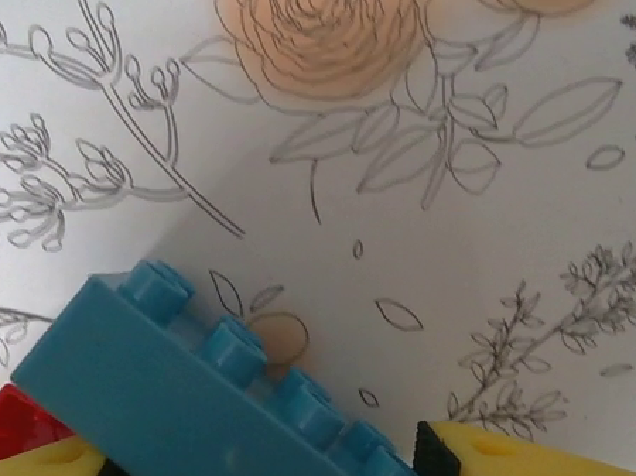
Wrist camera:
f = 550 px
Which way should the red lego seen at 7,437 slide to reach the farther side edge of the photo, right or left?
A: left
B: right
-> B: right
Moving the blue lego seen at 225,424 only sideways to close the gap with the red lego seen at 7,437, does it go right or left?
A: left
B: right
-> A: left
